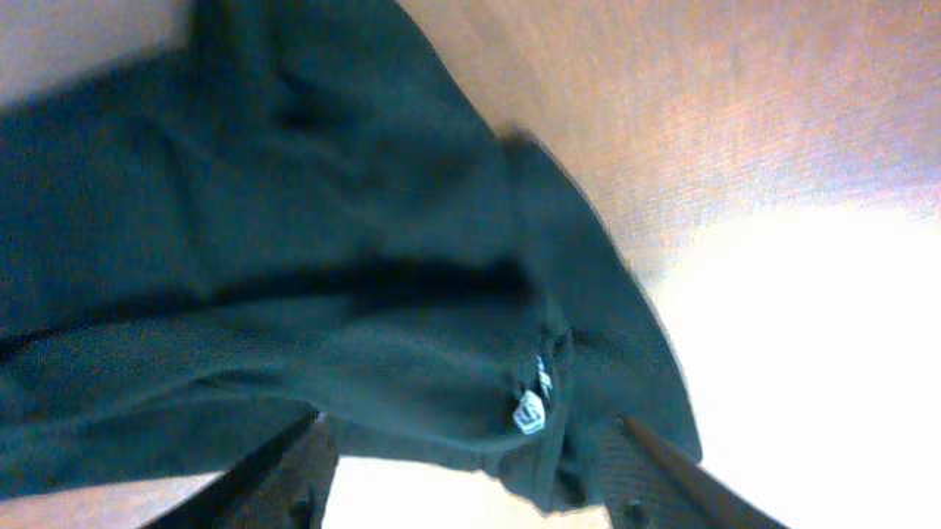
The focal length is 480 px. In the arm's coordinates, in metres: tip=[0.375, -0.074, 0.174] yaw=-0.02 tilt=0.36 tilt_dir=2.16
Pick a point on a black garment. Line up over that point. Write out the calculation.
Black garment: pixel (288, 247)
Spot straight below the gripper: (533, 288)
Gap right in the picture ≈ -0.151 m
Gap up in the picture ≈ 0.016 m
Picture right, in the arm's axes = (cos(yaw), sin(yaw)) = (cos(-0.02), sin(-0.02)) = (1.000, -0.020)
Picture up, in the arm's axes = (-sin(yaw), cos(yaw)) = (0.020, 1.000)
Move = gap right × picture right + gap up × picture up = -0.151 × (1.000, -0.020) + 0.016 × (0.020, 1.000) = (-0.151, 0.019) m
Target = tip + move = (0.375, -0.074) + (-0.151, 0.019) = (0.224, -0.055) m
Length of the move = √((-0.151)² + 0.019²) = 0.152 m
Already lined up (within 0.02 m)? 0.152 ≥ 0.02, so no
